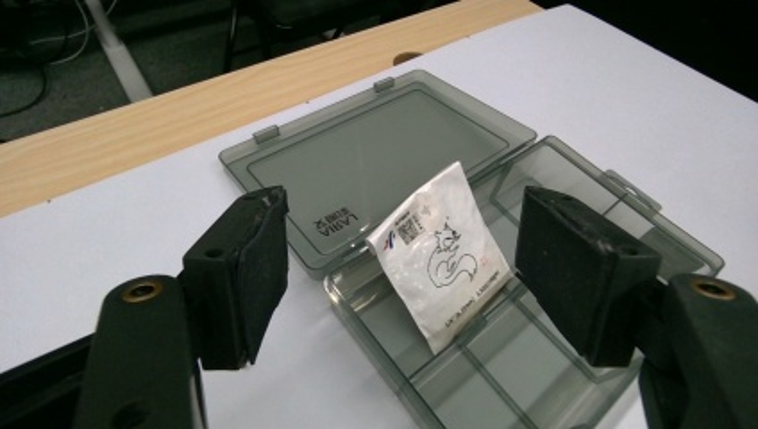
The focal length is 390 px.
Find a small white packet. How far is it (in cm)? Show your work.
Location: (442, 256)
Endpoints: (409, 197), (478, 310)
Size in pixels = sqrt((478 - 409)^2 + (310 - 197)^2) = 132 px
Physical size: about 7.9 cm
Depth = focal length * physical size / size in pixels = 390 * 7.9 / 132 = 23.3 cm
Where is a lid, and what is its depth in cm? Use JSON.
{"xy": [385, 161], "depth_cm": 29.4}
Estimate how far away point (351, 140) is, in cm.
30.5
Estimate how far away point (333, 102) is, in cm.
33.4
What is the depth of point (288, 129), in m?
0.303
